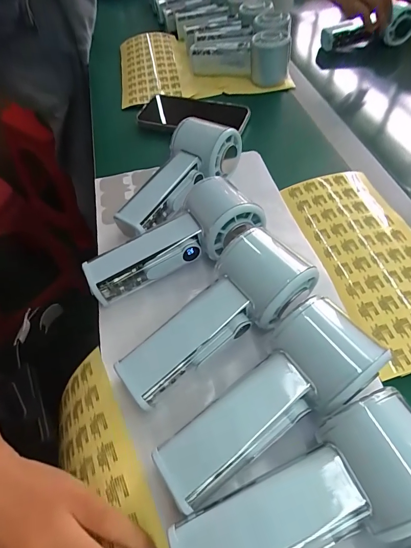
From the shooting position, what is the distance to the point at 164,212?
1.084 ft

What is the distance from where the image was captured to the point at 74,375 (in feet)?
0.902

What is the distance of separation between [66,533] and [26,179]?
1.237 metres

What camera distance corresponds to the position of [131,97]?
53.3cm

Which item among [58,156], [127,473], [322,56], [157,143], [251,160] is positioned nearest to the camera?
[127,473]

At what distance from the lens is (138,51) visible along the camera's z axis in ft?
1.929

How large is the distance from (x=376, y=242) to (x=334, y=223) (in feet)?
0.141

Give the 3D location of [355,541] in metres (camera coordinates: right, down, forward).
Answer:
(0.086, 0.153, 0.192)

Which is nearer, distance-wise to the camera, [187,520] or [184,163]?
[187,520]

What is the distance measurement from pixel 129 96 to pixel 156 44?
130 mm

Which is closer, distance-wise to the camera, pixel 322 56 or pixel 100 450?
pixel 100 450

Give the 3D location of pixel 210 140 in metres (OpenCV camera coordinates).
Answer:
(0.005, -0.132, 0.333)

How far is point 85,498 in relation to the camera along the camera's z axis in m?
0.198

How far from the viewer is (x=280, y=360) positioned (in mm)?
221

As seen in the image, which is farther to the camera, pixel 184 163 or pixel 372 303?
pixel 184 163

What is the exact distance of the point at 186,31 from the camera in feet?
1.943

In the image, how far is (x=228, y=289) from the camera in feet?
0.810

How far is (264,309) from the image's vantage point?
233mm

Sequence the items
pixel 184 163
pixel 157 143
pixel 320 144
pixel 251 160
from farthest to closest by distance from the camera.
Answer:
1. pixel 320 144
2. pixel 157 143
3. pixel 251 160
4. pixel 184 163

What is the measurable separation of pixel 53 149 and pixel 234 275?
0.966 m

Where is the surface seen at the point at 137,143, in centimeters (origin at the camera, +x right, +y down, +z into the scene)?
(-10.5, -20.0, 51.8)

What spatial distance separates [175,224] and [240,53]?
388 millimetres

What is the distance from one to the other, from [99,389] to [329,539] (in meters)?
0.171
